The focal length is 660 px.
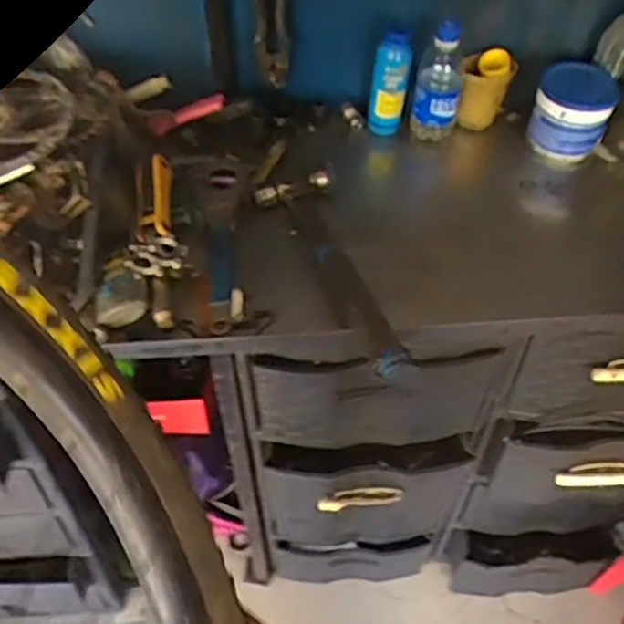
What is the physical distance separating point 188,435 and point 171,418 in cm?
4.9

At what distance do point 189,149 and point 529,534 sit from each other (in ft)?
3.029

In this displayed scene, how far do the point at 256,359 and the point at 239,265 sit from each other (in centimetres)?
17.5

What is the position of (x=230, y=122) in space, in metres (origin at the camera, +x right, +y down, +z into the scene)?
(-0.116, -0.269, 0.940)

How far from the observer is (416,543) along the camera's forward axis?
1242 millimetres

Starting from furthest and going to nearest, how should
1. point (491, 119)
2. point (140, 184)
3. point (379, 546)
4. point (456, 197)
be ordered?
point (379, 546) > point (456, 197) > point (491, 119) > point (140, 184)

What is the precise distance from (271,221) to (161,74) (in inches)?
10.78

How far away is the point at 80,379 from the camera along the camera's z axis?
45.9 cm

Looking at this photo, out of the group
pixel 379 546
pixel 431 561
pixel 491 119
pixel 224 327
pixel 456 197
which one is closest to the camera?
pixel 224 327

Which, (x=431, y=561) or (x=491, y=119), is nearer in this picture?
(x=491, y=119)

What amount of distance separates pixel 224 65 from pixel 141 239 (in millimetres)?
304

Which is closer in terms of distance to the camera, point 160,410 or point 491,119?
point 491,119

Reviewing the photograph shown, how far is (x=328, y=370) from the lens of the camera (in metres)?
0.774

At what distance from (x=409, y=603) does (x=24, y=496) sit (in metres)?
0.767

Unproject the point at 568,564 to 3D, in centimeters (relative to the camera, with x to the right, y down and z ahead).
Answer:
(47.3, 46.5, 121.9)

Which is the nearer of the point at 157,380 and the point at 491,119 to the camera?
the point at 491,119

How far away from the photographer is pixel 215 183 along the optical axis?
2.772ft

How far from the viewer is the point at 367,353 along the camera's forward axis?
711 mm

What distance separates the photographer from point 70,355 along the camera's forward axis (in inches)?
17.97

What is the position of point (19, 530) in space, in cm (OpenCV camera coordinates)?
(-47.0, 35.1, 106.4)

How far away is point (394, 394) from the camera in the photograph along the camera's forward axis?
0.828 meters

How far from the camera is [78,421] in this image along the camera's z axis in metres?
0.459

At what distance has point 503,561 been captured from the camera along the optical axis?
119.9cm
